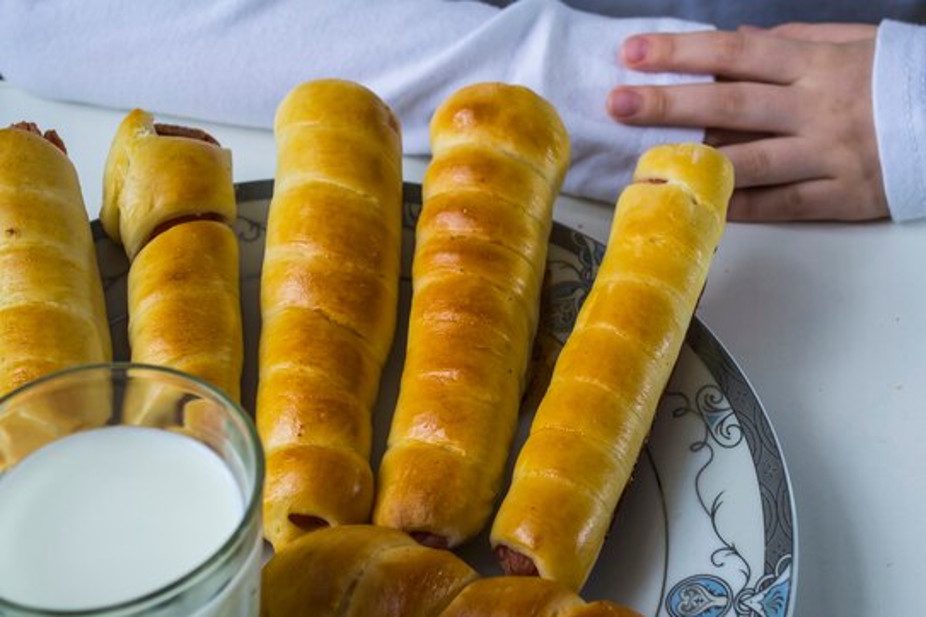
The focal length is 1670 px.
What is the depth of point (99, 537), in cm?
37.6
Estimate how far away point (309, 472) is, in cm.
44.6
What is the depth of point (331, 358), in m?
0.47
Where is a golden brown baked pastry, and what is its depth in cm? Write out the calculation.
Location: (328, 302)
Edges: (311, 527), (341, 80)
Span in the image = √((341 - 311)² + (527 - 80)²) = 448 px
Real span ≈ 13.0 cm
Depth = focal length · real span / span in the image = 1670 · 13.0 / 448 = 48.5 cm
